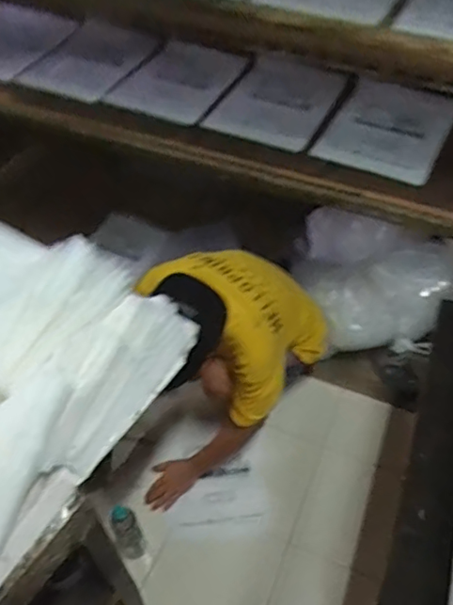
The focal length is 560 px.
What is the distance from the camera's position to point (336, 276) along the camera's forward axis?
6.059 ft

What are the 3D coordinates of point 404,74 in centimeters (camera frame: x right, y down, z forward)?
(42.1, -53.6, 133.5)

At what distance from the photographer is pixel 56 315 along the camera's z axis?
830 mm

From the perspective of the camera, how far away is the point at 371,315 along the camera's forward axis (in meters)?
1.753

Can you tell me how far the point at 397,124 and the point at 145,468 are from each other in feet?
3.903

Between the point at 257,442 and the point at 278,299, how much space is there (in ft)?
1.661

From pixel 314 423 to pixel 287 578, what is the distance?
19.46 inches

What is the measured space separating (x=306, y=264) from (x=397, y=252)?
0.443 m

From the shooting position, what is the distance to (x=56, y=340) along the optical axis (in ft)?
2.559

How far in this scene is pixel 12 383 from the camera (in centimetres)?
75.9

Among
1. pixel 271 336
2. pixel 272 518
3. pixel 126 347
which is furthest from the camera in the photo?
pixel 272 518

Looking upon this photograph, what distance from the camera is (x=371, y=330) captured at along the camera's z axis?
1.784 meters

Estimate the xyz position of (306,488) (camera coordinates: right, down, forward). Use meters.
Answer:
(0.233, 0.539, 1.590)

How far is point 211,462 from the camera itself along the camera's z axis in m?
1.634

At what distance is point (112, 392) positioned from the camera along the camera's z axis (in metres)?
0.776

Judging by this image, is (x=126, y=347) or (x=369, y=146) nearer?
(x=126, y=347)

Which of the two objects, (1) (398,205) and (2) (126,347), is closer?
(2) (126,347)

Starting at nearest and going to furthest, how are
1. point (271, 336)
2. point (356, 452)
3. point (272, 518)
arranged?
1. point (271, 336)
2. point (272, 518)
3. point (356, 452)

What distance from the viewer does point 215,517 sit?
1.533 metres

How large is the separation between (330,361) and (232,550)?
0.685 meters

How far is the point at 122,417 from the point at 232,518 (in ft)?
2.878

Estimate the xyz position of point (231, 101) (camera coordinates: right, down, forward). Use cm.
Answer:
(1.5, -55.7, 158.0)
